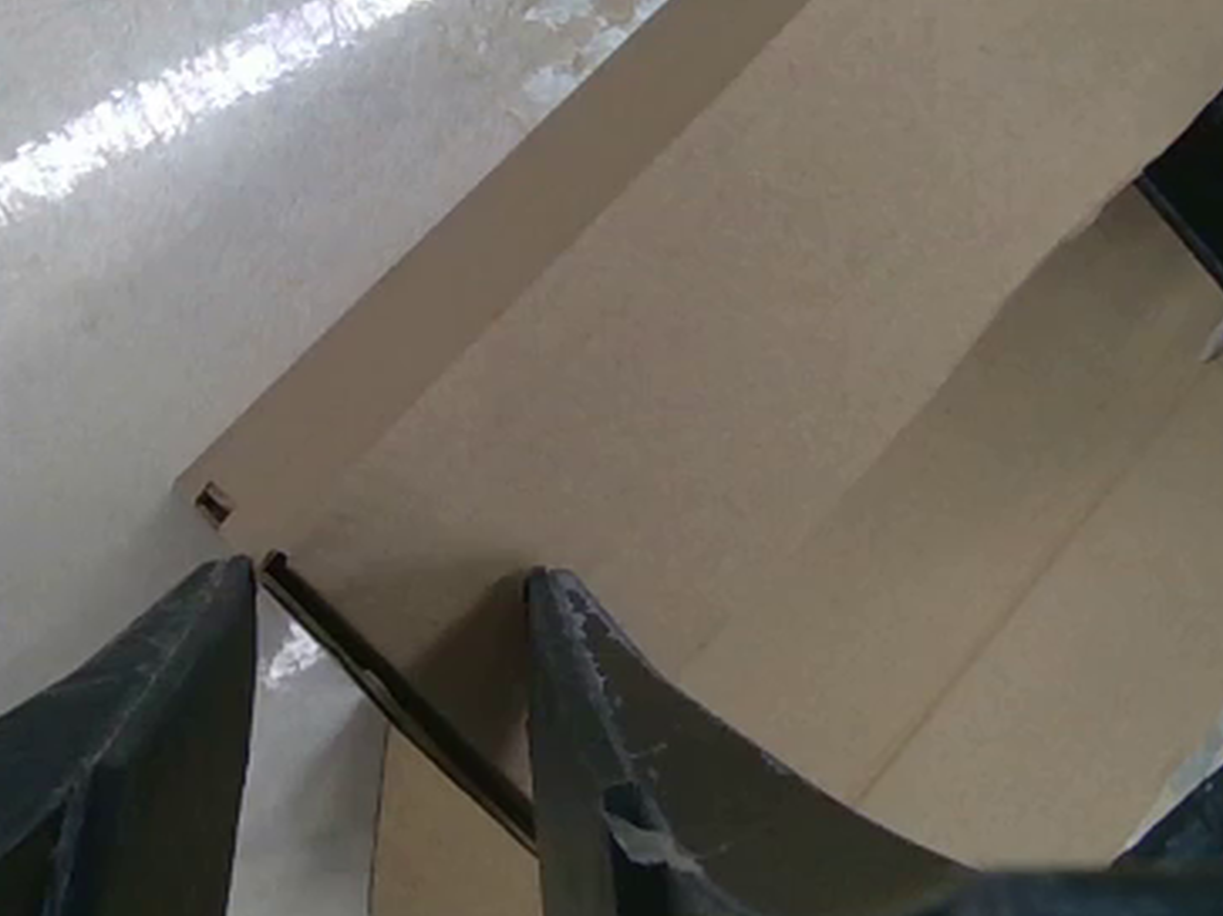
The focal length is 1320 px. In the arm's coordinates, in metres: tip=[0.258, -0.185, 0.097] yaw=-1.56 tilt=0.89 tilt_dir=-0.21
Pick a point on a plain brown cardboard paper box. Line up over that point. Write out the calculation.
Plain brown cardboard paper box: at (958, 547)
Where the gripper would land: (387, 588)
Error right in the image ≈ 0.141 m
Error up in the image ≈ -0.009 m, after correcting for the viewing angle (in raw pixels, the point is above the landing spot)
Image right, in the arm's axes = (cos(yaw), sin(yaw)) = (cos(-1.56), sin(-1.56)) = (0.011, -1.000)
Image up, in the arm's axes = (-sin(yaw), cos(yaw)) = (1.000, 0.011)
Move = error right * image right + error up * image up = 0.141 * (0.011, -1.000) + (-0.009) * (1.000, 0.011) = (-0.007, -0.141) m
Target = tip + move = (0.258, -0.185) + (-0.007, -0.141) = (0.251, -0.326) m
Length of the move = sqrt((-0.007)^2 + (-0.141)^2) = 0.141 m
Already lined up (within 0.02 m)? 0.141 >= 0.02, so no
